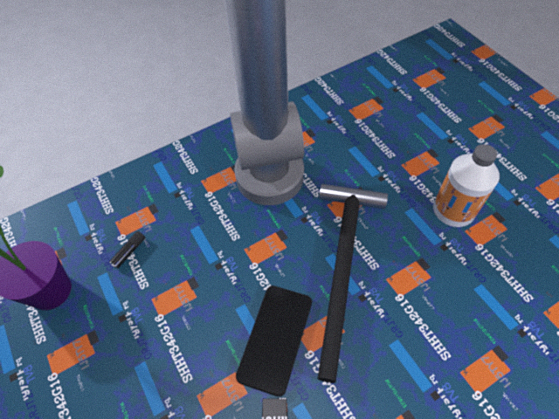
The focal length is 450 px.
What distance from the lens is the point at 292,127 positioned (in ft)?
2.154

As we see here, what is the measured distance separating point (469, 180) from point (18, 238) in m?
0.717

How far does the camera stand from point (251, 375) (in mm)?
605

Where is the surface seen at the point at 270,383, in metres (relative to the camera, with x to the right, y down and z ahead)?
(-0.012, 0.234, 0.599)

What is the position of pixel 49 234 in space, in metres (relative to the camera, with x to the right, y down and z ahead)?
(-0.383, 0.041, 0.743)

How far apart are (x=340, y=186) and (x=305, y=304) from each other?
0.213m

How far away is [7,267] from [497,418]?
27.10 inches

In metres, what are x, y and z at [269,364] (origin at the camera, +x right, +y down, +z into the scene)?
(-0.014, 0.212, 0.612)

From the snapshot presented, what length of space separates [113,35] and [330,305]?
6.885 ft

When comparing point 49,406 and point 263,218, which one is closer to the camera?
point 49,406

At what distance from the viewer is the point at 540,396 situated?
0.588 meters

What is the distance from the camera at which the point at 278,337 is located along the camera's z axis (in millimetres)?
632

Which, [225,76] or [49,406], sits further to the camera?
[225,76]

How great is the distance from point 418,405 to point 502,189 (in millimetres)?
394

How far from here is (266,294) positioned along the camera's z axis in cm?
66.6

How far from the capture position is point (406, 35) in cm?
217.2

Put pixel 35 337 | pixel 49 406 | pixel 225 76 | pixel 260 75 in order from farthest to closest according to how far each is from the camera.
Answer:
pixel 225 76, pixel 35 337, pixel 49 406, pixel 260 75

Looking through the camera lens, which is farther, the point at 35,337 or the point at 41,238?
the point at 41,238

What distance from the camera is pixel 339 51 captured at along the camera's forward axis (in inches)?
83.52

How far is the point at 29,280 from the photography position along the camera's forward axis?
2.006 feet

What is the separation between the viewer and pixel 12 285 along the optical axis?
1.997ft

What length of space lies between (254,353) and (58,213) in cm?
42.0

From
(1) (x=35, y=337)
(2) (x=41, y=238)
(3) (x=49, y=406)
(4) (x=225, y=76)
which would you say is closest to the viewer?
(3) (x=49, y=406)
